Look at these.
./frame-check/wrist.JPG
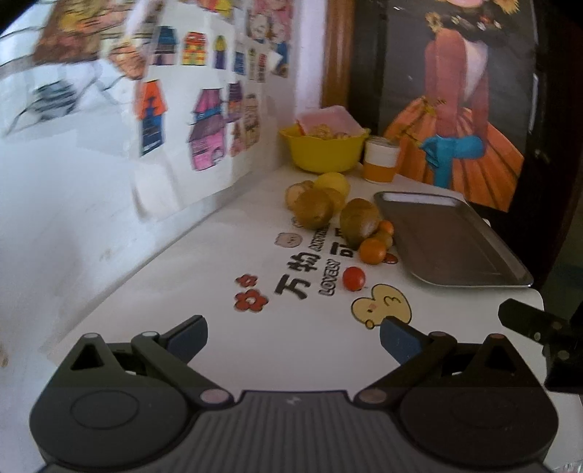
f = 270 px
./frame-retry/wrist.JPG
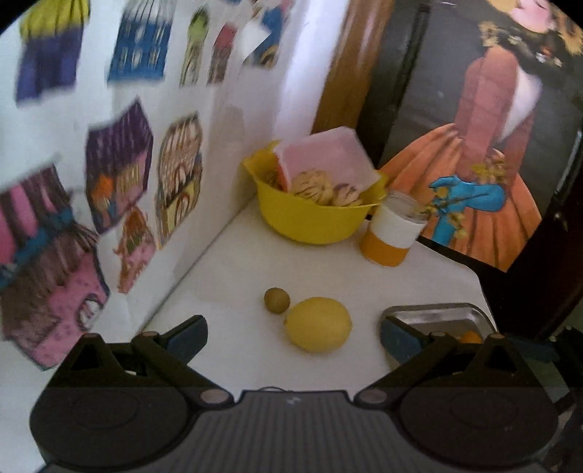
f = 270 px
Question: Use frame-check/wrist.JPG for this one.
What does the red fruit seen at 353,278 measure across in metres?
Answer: 0.023 metres

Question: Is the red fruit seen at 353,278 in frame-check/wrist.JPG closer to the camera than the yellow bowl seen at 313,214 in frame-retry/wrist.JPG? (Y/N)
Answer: Y

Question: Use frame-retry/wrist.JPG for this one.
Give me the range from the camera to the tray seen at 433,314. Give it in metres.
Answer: 0.331 metres

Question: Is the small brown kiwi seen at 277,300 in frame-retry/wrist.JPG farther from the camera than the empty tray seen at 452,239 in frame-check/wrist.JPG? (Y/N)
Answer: N

